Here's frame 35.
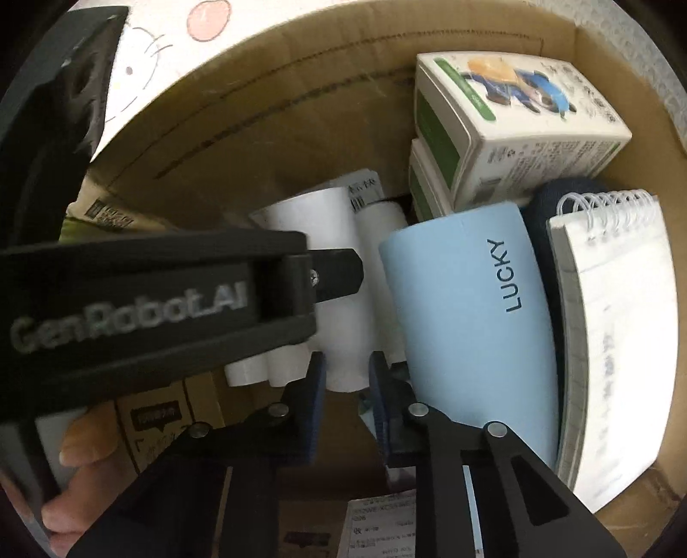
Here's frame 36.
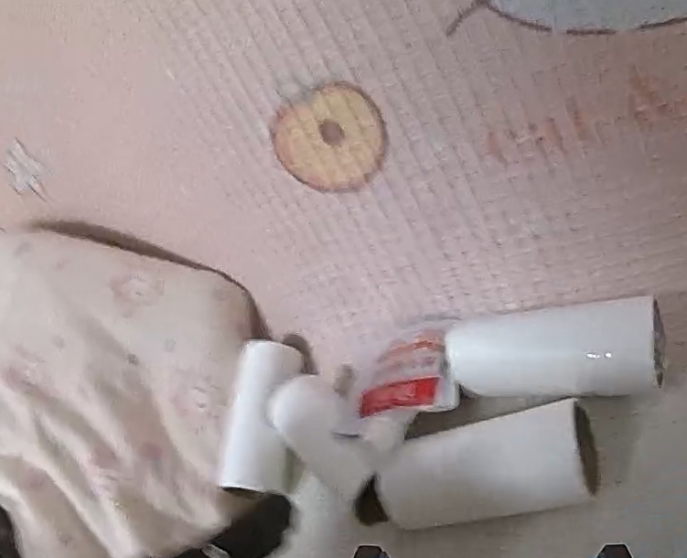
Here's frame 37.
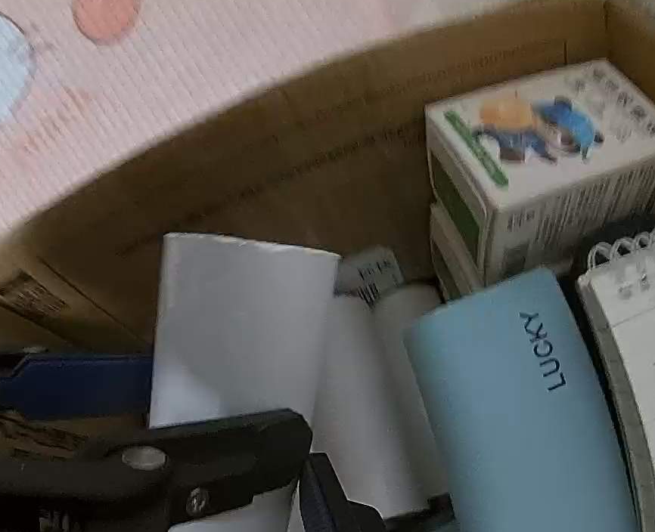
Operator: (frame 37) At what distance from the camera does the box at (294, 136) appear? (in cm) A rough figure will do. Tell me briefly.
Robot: Depth: 14 centimeters.
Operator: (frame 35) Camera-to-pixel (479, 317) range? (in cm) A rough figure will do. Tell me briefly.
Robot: Pixel (479, 317) sits about 8 centimeters away.
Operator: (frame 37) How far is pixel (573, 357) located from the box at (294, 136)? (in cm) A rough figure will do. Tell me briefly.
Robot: 11 centimeters or so.
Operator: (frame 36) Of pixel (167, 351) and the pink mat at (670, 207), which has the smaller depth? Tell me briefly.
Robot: The pink mat at (670, 207).
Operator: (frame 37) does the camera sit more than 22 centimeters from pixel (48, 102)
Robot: Yes.
